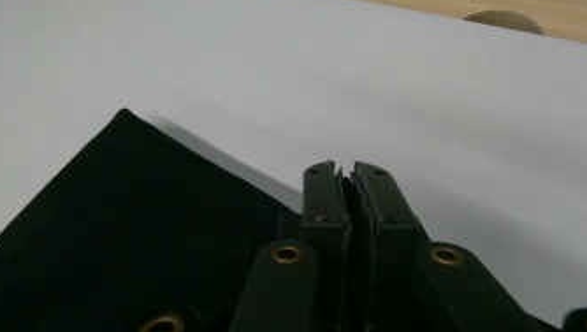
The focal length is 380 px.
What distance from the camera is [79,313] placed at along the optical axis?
0.529 feet

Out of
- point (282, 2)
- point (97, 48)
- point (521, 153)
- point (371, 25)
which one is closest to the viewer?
point (521, 153)

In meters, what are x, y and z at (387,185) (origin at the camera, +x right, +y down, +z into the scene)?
(0.023, 0.005, 0.094)

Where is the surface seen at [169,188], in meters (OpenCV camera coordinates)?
(-0.055, 0.010, 0.173)

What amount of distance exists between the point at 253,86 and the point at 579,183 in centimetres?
15.6

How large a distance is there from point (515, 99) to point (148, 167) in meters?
0.170

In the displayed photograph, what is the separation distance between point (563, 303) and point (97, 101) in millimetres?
257

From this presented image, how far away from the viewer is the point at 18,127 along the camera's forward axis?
24.9 cm

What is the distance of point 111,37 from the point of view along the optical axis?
27.3 centimetres

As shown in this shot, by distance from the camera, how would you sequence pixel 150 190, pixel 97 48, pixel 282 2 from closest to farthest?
1. pixel 150 190
2. pixel 282 2
3. pixel 97 48

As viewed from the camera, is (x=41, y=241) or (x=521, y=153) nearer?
(x=521, y=153)

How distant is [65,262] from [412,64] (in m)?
0.189

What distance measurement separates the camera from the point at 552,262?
0.425 ft

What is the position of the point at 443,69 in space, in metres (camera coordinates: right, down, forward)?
(0.073, -0.047, 0.184)

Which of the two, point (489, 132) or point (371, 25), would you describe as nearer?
point (489, 132)

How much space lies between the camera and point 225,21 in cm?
24.8

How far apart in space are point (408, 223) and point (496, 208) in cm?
8.6

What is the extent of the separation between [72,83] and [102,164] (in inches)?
3.92

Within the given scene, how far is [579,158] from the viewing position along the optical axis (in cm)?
14.5

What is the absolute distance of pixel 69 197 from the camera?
190 mm

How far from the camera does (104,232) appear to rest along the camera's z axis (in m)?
0.177

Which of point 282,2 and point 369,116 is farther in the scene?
point 282,2

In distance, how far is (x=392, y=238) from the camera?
7.7cm
